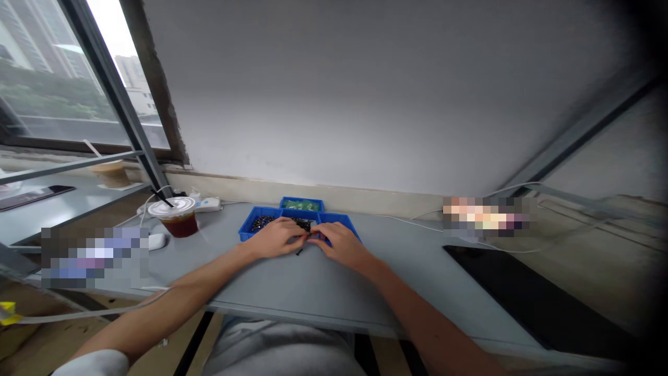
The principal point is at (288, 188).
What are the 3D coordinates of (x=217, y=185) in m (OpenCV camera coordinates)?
(-0.279, -0.014, 0.651)

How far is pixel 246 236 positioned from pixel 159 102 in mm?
562

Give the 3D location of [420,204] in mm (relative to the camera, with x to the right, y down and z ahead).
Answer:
(458, 74, 575)

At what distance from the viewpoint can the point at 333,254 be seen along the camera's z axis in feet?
1.09

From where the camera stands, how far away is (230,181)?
604mm

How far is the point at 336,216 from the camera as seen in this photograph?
517 millimetres

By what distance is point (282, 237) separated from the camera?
336 millimetres

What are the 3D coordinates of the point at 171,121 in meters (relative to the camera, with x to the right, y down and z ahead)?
(-0.358, -0.270, 0.506)

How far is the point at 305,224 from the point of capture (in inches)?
21.17

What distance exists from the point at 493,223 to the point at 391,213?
25.8 cm

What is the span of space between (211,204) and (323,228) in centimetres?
41.3

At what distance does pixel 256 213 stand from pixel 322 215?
0.21 metres

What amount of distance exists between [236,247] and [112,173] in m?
0.58

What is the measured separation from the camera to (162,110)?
0.49 meters

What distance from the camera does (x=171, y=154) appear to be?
1.932 feet

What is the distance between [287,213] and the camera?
21.04 inches

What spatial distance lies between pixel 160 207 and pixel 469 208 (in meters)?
0.89

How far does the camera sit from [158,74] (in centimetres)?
43.3
